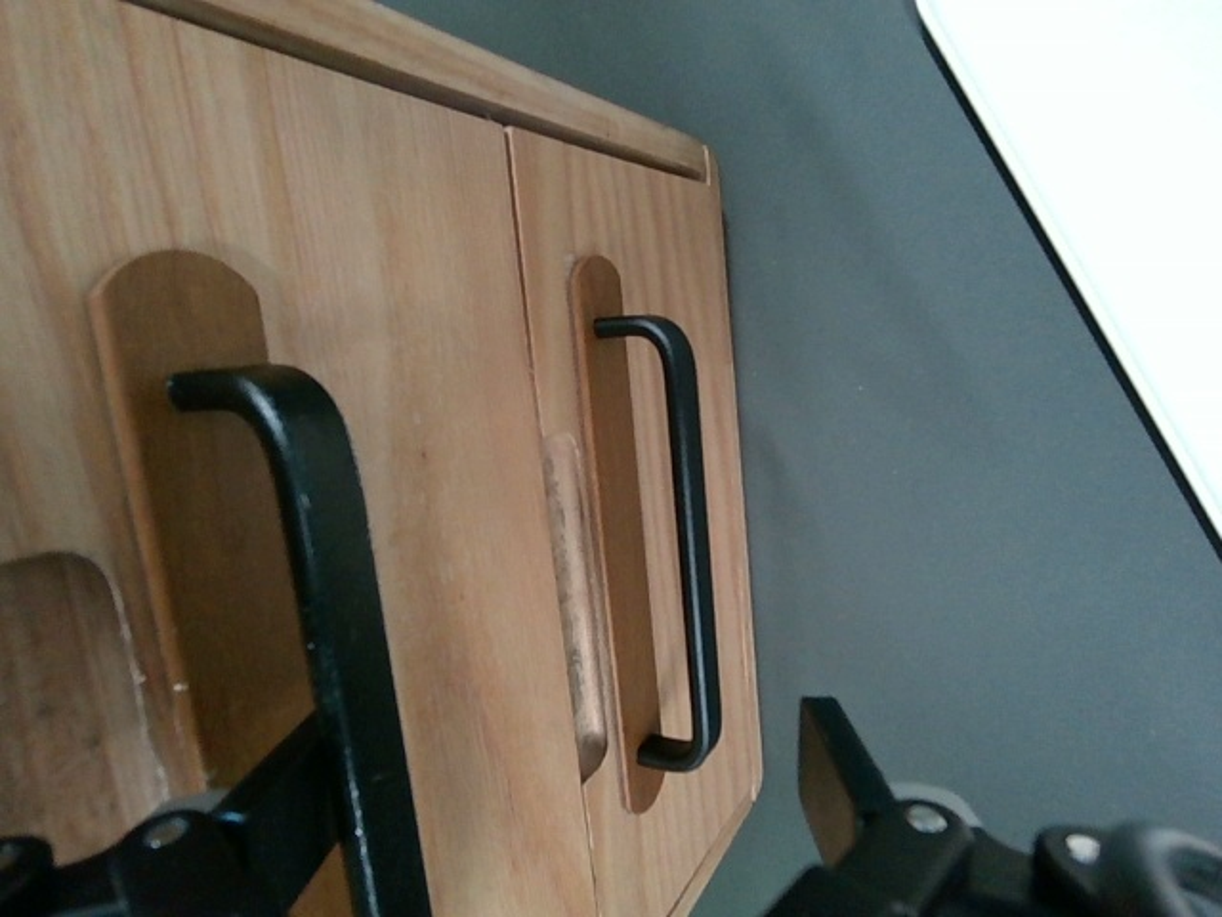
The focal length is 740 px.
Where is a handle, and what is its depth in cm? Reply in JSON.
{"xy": [294, 419], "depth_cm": 11.9}
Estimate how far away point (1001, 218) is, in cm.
30.3
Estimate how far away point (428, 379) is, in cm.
19.0
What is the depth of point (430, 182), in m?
0.19
